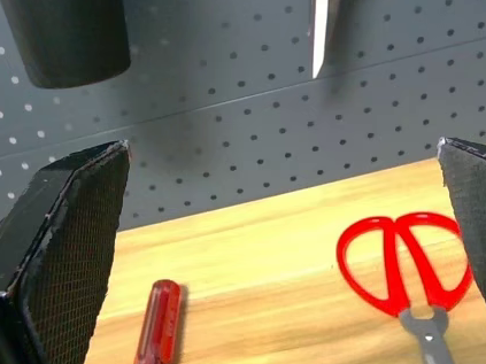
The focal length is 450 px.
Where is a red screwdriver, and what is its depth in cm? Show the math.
Pixel: (155, 350)
Edge pixels: (142, 333), (175, 341)
Size in the image = sqrt((175 - 142)^2 + (341 - 333)^2) = 34 px
Real size ≈ 2.2 cm
Depth = focal length * real size / size in the image = 450 * 2.2 / 34 = 29.1 cm
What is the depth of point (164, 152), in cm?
40.8
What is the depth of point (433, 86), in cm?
37.0
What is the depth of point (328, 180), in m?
0.408
